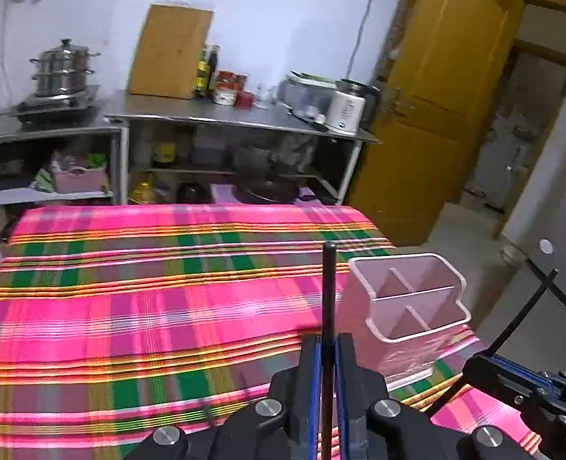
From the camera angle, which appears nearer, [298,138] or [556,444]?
[556,444]

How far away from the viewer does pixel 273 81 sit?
1600mm

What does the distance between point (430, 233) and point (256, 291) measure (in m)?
2.077

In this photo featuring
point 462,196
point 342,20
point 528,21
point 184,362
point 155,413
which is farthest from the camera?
point 462,196

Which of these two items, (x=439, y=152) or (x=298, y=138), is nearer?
(x=298, y=138)

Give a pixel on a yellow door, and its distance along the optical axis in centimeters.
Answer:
(447, 86), 152.2 centimeters

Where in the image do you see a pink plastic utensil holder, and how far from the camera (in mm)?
(405, 306), 354 mm

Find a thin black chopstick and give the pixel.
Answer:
(329,290)

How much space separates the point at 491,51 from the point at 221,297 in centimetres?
200.5

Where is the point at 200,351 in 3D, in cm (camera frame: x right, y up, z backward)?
(-10.2, -14.2, -36.8)

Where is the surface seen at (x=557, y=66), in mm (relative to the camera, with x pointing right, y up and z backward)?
(2587, 1722, -2097)

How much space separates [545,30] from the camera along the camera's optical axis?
193.4cm

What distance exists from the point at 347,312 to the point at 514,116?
3.964m

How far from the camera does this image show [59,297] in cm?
37.4

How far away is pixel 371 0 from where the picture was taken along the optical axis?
1468 mm

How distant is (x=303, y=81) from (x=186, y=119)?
1.984ft

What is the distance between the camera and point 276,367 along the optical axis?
36.9 cm

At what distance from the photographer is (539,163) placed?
2281mm

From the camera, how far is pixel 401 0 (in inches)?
58.91

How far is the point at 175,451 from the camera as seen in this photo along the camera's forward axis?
61 mm
